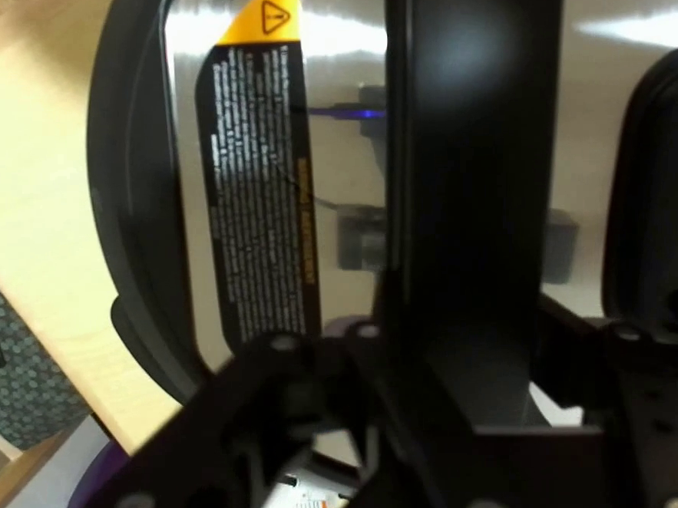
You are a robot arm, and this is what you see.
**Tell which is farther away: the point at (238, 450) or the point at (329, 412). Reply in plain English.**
Between the point at (238, 450) and the point at (329, 412), the greater distance from the camera belongs to the point at (329, 412).

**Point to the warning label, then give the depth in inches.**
(261, 183), 7.5 inches

